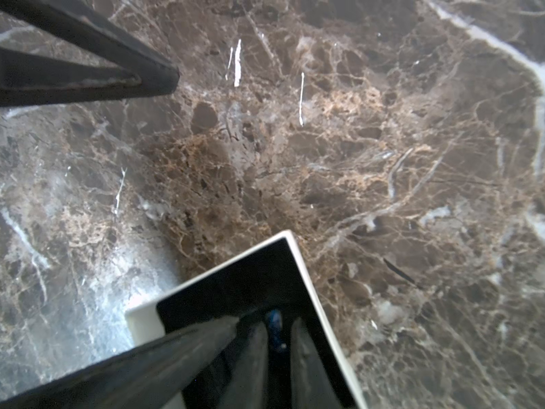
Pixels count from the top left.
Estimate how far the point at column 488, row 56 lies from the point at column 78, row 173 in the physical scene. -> 23.2 cm
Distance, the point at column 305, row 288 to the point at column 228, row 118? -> 9.4 cm
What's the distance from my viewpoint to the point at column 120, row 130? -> 13.7 cm
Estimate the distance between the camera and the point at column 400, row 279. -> 11.0 cm
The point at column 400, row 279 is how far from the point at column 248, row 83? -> 12.5 cm
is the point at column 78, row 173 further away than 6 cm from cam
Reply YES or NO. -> YES
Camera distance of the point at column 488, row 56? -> 11.3 cm
